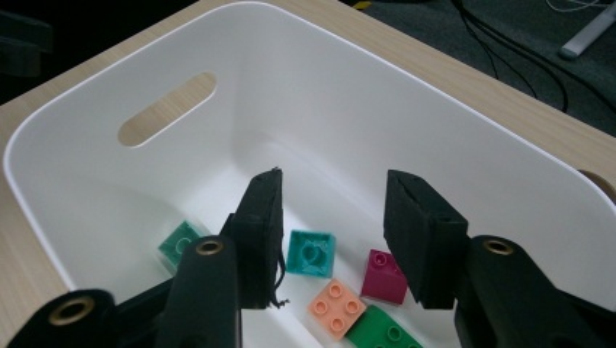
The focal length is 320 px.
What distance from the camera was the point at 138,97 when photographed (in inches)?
8.14

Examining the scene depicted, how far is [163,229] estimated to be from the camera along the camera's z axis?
27.8 cm

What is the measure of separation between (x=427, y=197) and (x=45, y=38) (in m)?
0.33

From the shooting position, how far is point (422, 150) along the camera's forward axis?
20.2cm

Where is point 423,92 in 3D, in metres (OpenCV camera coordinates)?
(0.064, -0.045, 0.175)

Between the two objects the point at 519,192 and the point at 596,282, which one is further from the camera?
the point at 519,192

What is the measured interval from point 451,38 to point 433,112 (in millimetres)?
1458

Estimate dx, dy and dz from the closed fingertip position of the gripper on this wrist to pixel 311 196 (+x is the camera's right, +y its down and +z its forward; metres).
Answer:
(-0.005, 0.015, 0.183)

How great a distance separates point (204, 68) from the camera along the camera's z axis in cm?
23.2

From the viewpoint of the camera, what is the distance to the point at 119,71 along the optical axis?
0.620 feet

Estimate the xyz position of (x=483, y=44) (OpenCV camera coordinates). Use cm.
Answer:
(76.2, -56.2, 136.0)

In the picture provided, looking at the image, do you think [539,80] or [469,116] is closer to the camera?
[469,116]

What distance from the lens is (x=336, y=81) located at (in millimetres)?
218

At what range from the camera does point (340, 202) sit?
0.955 ft

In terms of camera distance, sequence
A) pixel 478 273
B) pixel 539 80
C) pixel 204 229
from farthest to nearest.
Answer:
1. pixel 539 80
2. pixel 204 229
3. pixel 478 273

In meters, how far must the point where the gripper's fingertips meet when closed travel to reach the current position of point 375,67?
0.11

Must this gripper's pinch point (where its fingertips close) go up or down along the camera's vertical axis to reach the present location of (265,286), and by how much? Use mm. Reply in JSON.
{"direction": "down", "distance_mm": 20}

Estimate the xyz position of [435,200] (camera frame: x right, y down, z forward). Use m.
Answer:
(0.032, 0.007, 0.080)

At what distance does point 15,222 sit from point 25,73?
0.526 ft

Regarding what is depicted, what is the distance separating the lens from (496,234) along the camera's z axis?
0.628 ft

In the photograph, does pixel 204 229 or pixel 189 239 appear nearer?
pixel 189 239

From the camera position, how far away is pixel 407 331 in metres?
0.23

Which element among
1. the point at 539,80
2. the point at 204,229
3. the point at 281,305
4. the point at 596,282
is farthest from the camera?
the point at 539,80

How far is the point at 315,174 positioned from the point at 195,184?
114 millimetres

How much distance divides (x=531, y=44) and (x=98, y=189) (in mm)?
1697

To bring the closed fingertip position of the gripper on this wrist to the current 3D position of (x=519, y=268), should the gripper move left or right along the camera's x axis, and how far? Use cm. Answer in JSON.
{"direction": "right", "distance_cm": 3.2}

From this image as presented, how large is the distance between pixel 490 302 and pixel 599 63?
1.76 metres
